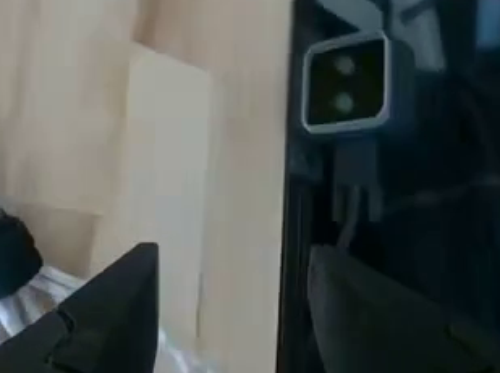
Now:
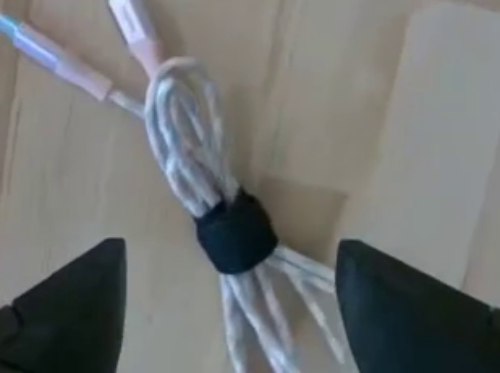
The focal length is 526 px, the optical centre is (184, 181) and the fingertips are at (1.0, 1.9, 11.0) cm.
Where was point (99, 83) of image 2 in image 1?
out of view
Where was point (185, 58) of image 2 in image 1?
out of view
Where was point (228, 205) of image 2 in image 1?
out of view
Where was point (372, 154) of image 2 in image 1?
[115, 178]
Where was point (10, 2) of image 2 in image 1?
out of view
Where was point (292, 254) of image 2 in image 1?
[57, 273]
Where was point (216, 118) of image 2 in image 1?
out of view
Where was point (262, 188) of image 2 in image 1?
[20, 211]
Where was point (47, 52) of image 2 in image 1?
out of view
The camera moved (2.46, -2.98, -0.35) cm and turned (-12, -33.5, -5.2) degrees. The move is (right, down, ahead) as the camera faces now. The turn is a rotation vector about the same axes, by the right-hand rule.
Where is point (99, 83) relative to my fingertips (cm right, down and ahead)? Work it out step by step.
In image 1: out of view, so can't triangulate
Depth by eye ≈ 16.3 cm
Right of the camera = (x - centre x) * depth / focal length = (99 - 184) * 16.3 / 526 = -2.6 cm
Down from the camera = (y - centre y) * depth / focal length = (83 - 181) * 16.3 / 526 = -3.0 cm
Offset = (right, down, depth) - fingertips = (-2.6, -3.0, 16.3) - (1.0, 1.9, 11.0) = (-3.6, -4.9, 5.3) cm
Is that point where the fingertips would close? no
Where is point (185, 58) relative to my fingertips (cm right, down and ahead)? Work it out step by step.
In image 1: out of view, so can't triangulate
Depth by eye ≈ 15.5 cm
Right of the camera = (x - centre x) * depth / focal length = (185 - 184) * 15.5 / 526 = 0.0 cm
Down from the camera = (y - centre y) * depth / focal length = (58 - 181) * 15.5 / 526 = -3.6 cm
Offset = (right, down, depth) - fingertips = (0.0, -3.6, 15.5) - (1.0, 1.9, 11.0) = (-1.0, -5.5, 4.5) cm
Is that point where the fingertips would close? no
